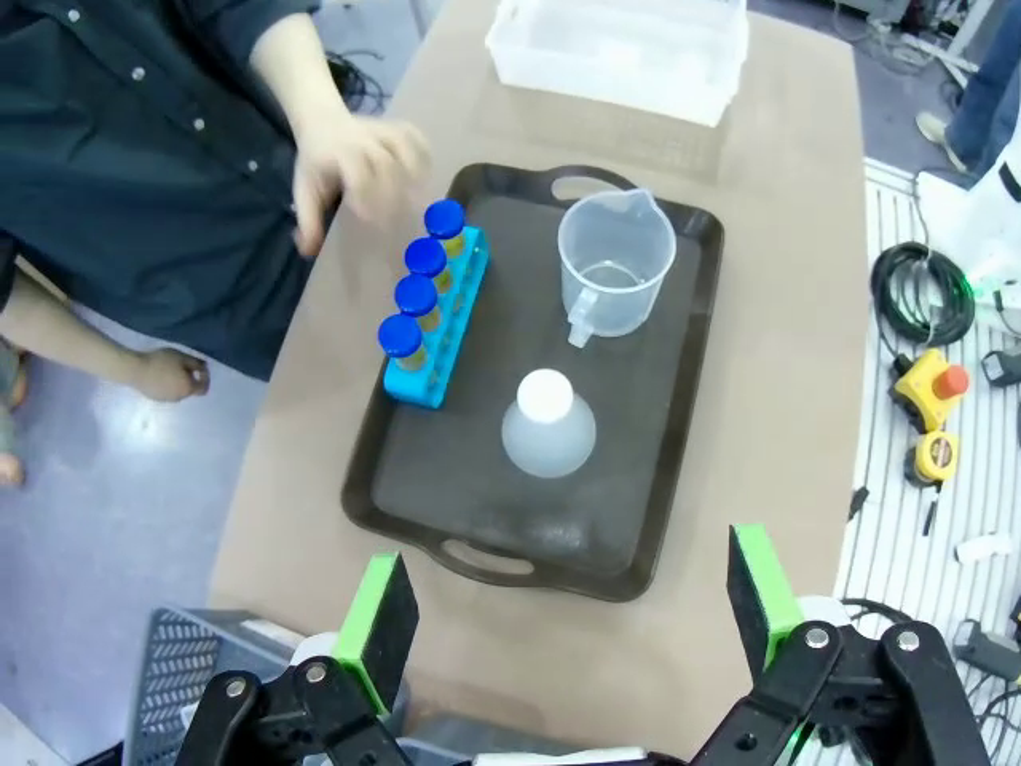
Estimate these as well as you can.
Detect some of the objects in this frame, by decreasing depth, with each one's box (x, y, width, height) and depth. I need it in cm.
coiled black cable: [325, 49, 63, 66], 182.8 cm
coiled black cable: [869, 243, 106, 114], 66.9 cm
clear plastic bin: [487, 0, 261, 126], 64.8 cm
clear plastic measuring jug: [558, 188, 118, 160], 54.8 cm
dark brown tray: [341, 164, 382, 438], 52.8 cm
blue test tube rack: [383, 227, 107, 182], 49.9 cm
gray plastic basket: [123, 606, 169, 160], 44.0 cm
white plastic bottle: [501, 369, 96, 110], 41.1 cm

